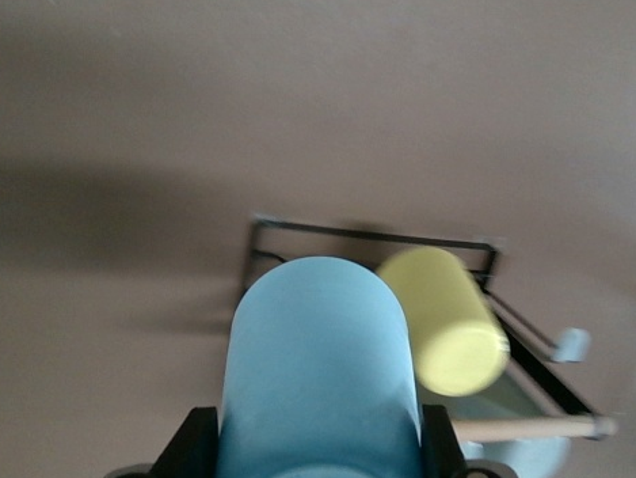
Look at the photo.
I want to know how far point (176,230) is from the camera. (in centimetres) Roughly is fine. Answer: 40 centimetres.
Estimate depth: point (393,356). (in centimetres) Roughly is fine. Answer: 16 centimetres.
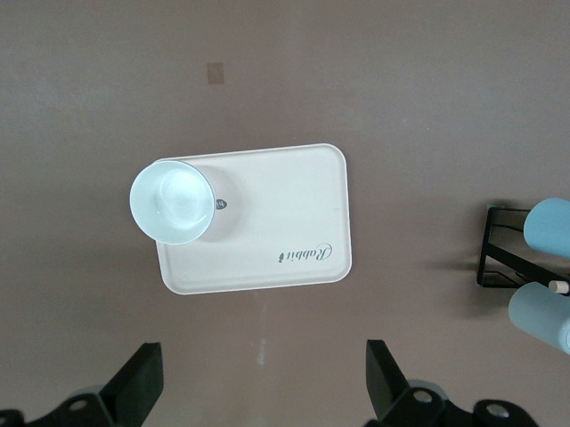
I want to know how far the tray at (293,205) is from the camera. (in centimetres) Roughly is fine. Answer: 54 centimetres.
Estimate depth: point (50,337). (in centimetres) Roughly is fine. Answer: 58 centimetres.
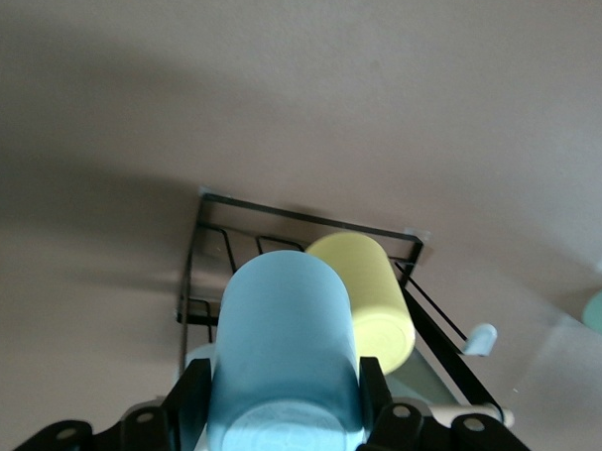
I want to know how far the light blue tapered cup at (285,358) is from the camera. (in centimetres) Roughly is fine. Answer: 13 centimetres.
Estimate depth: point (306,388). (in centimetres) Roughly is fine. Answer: 12 centimetres.
